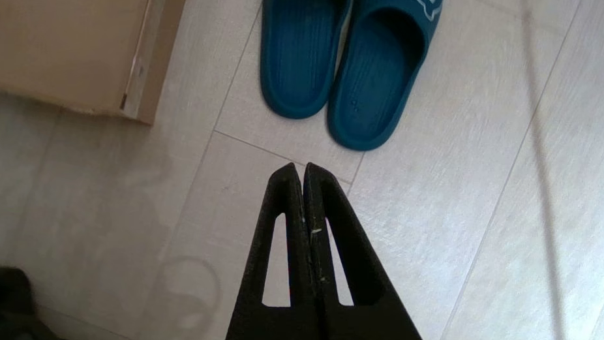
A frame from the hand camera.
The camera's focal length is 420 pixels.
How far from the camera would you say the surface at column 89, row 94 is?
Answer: 569 millimetres
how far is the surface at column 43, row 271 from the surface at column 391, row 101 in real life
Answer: 550 millimetres
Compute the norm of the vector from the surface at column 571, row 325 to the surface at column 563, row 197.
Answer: 191 millimetres
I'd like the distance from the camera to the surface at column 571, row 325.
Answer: 642 millimetres
